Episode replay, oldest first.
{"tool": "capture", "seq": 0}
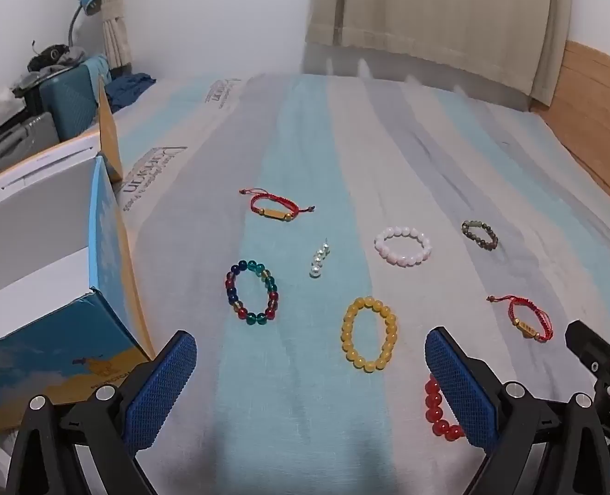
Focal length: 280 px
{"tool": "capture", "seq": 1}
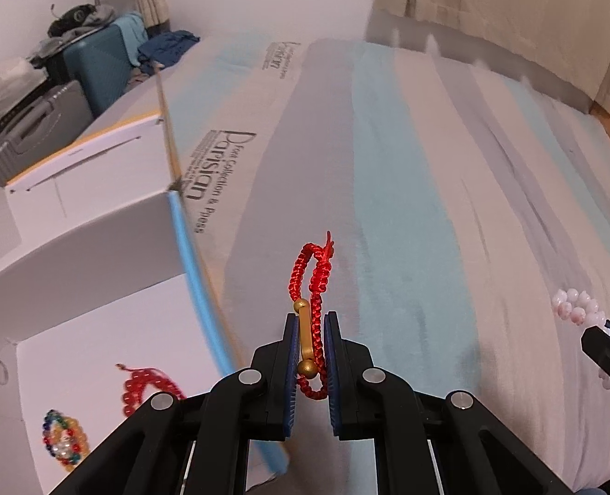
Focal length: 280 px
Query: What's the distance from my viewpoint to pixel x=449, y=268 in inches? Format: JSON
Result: {"result_in": 12.7}
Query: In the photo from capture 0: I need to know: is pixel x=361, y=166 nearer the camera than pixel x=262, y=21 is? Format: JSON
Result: {"result": true}
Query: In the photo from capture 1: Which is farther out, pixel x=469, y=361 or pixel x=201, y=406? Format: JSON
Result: {"result": "pixel x=469, y=361"}
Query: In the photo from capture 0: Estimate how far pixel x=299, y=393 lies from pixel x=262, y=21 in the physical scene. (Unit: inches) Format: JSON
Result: {"result_in": 50.2}
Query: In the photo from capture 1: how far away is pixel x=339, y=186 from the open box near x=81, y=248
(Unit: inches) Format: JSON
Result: {"result_in": 13.4}
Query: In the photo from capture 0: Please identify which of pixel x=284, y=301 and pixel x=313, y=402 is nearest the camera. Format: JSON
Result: {"result": "pixel x=313, y=402"}
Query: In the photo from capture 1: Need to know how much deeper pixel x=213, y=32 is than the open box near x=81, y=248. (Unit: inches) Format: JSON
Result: {"result_in": 26.2}
